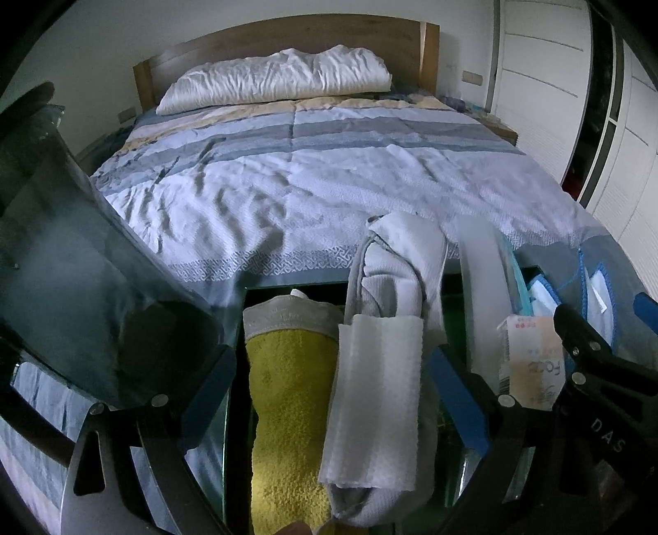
Operator: Check whether the grey cloth at x=399, y=263 lies at a greater depth than the yellow towel at x=287, y=411.
Robot: yes
Operator: Which is nearest the camera out of the spot at x=286, y=256 and the white folded cloth at x=378, y=395? Tell me briefly.
Robot: The white folded cloth at x=378, y=395 is nearer.
Operator: How much is the distance from the grey cloth at x=399, y=263 to the yellow towel at x=287, y=411? Tell me briefly.
Robot: I get 125 millimetres.
Operator: which is deeper the spot at x=191, y=384 or the spot at x=467, y=110
Tell me briefly.
Robot: The spot at x=467, y=110, it's more distant.
Operator: Quick check: how far is the spot at x=375, y=177 from the spot at x=467, y=110? Tell me briefly.
Robot: I get 1459 millimetres.
Operator: Could you check which is nearer to the camera, the spot at x=317, y=75 or the spot at x=375, y=177? Tell me briefly.
Robot: That's the spot at x=375, y=177.
